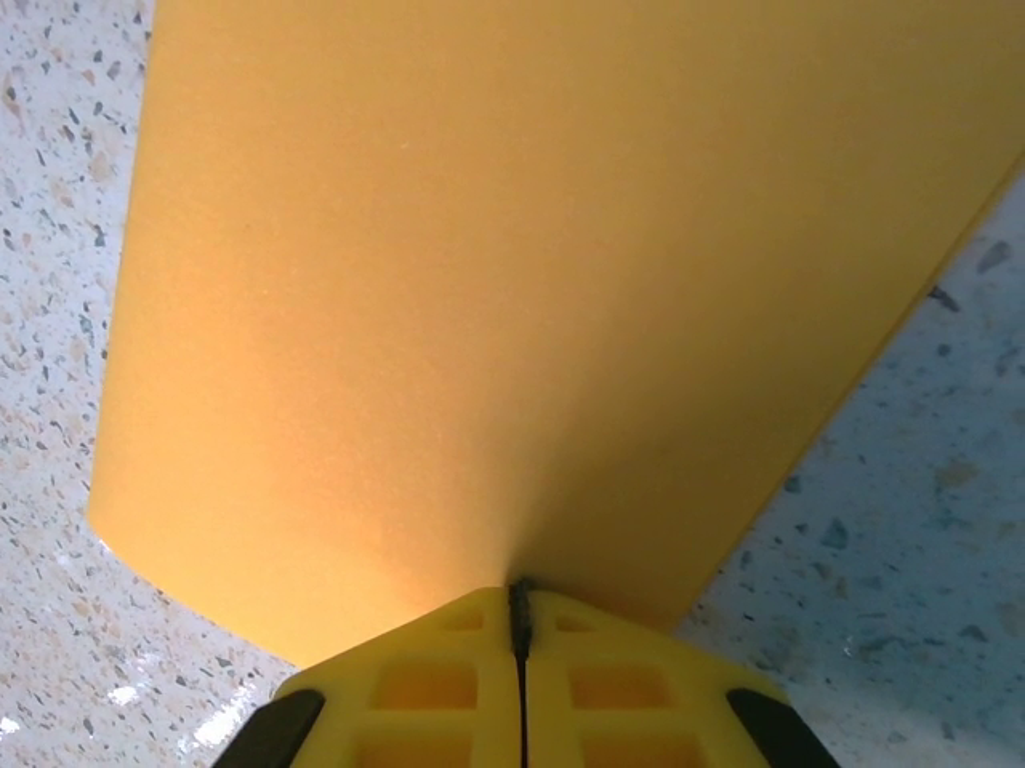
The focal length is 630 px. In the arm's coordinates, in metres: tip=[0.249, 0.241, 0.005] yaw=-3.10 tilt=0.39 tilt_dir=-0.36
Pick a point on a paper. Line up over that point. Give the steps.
Paper: at (527, 287)
Spot straight below the gripper: (524, 622)
Gap right in the image ~ 0.002 m
Gap up in the image ~ 0.050 m
Image right, in the arm's axes = (cos(yaw), sin(yaw)) = (cos(-3.10), sin(-3.10)) = (-0.999, -0.042)
Image up, in the arm's axes = (-sin(yaw), cos(yaw)) = (0.042, -0.999)
Move = gap right * image right + gap up * image up = 0.002 * (-0.999, -0.042) + 0.050 * (0.042, -0.999) = (0.000, -0.050) m
New position = tip + move = (0.249, 0.241) + (0.000, -0.050) = (0.249, 0.191) m
Length of the move = sqrt(0.000**2 + (-0.050)**2) = 0.050 m
Lined up before the move (within 0.02 m)? 0.050 >= 0.02, so no
